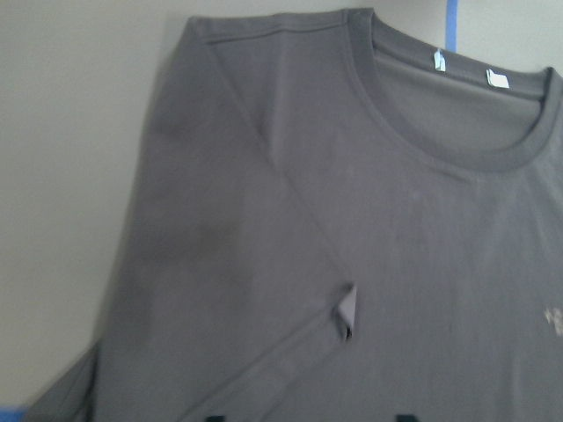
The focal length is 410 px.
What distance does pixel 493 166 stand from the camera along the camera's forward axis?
1.036 ft

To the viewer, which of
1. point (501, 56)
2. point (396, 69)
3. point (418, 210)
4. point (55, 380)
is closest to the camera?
point (55, 380)

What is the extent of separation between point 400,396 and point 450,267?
0.093 meters

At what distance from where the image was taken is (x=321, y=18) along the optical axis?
30.0cm

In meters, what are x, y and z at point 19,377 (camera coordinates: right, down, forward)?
(-0.131, 0.082, 0.203)

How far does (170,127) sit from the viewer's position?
0.817ft

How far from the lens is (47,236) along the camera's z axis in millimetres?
219

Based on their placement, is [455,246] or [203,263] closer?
[203,263]

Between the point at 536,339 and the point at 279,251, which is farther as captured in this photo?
the point at 536,339

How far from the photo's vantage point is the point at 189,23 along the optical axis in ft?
0.883

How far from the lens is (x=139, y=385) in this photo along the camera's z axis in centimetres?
21.1

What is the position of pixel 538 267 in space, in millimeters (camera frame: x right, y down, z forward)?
(193, 41, 306)

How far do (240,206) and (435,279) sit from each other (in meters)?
0.141

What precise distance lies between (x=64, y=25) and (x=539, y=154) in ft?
1.173

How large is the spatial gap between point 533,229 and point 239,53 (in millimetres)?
255

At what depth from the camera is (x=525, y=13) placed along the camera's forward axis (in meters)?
0.363

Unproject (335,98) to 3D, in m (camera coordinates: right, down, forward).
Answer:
(0.038, -0.081, 0.289)

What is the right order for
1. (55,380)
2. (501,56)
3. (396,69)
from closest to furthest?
(55,380) < (396,69) < (501,56)

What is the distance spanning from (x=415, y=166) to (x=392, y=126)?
3.4 cm

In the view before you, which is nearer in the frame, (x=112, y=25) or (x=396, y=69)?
(x=112, y=25)

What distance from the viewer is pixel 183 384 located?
218 mm

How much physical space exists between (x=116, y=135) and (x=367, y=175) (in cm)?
16.3

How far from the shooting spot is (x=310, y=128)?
0.278m
